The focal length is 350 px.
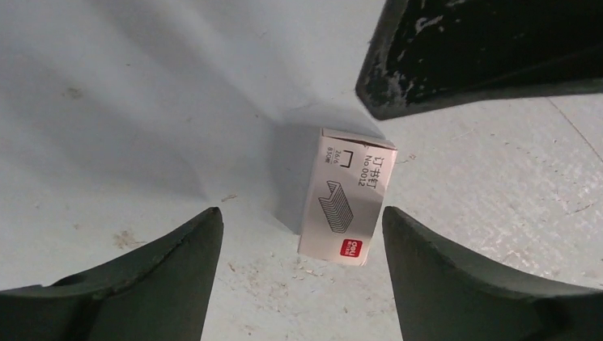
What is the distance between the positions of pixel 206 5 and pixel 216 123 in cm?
4.6

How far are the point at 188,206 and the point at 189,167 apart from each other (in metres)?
0.019

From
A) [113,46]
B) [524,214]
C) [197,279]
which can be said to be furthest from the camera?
[524,214]

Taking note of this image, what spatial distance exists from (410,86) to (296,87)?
0.071 metres

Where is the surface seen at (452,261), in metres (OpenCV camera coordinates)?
(0.038, 0.023, 0.086)

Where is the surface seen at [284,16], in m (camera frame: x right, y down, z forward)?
(-0.007, -0.060, 0.134)

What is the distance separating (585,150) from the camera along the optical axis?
150 mm

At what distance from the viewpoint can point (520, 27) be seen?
0.201 feet

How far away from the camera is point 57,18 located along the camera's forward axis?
136mm

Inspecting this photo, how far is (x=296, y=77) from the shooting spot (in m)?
0.142

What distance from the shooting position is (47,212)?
0.164 meters

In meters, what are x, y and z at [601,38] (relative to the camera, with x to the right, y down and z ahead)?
(0.051, -0.022, 0.057)

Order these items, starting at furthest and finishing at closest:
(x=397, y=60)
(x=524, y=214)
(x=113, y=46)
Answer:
(x=524, y=214), (x=113, y=46), (x=397, y=60)

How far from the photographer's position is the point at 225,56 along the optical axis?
14.0 cm

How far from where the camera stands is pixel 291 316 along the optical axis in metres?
0.182

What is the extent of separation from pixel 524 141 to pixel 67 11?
7.66 inches

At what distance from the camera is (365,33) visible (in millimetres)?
136

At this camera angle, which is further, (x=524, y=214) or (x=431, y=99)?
(x=524, y=214)

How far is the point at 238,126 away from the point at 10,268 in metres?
0.140

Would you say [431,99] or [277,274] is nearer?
[431,99]

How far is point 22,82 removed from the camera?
0.145 meters

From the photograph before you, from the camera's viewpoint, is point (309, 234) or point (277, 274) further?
point (277, 274)

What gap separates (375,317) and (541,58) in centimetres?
15.4
